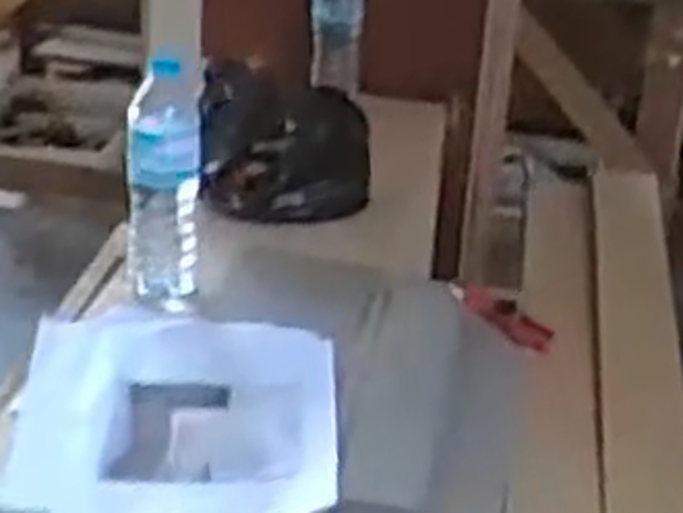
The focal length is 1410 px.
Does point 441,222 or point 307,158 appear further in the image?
point 441,222

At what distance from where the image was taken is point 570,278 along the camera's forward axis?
75.02 inches

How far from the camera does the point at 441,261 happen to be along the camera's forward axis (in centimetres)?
202.2

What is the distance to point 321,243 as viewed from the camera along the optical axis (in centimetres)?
197.3

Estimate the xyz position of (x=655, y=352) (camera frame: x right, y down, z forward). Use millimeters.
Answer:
(376, 115, 1671)

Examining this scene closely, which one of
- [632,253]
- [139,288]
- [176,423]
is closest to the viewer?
[176,423]

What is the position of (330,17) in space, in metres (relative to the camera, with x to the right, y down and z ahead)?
(-0.014, -0.305, 1.821)

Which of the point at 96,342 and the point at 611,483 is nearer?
the point at 96,342

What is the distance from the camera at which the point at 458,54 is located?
1.910 metres

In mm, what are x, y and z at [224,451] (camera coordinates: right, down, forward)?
(-91, 152, 1096)

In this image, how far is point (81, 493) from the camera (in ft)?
3.387

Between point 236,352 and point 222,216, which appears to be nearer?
point 236,352

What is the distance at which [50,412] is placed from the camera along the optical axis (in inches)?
43.53

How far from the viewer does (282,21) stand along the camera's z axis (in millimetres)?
1987

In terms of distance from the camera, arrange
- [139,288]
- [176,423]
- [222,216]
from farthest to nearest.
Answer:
[222,216], [139,288], [176,423]

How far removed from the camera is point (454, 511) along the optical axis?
102.5 cm

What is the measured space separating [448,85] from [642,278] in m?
0.384

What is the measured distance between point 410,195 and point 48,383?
0.903 meters

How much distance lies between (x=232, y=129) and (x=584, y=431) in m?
0.516

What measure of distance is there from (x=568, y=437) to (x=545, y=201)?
67.0 cm

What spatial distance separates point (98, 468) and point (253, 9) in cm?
106.5

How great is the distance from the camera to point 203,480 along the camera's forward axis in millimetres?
1055

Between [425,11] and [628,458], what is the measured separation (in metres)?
0.743
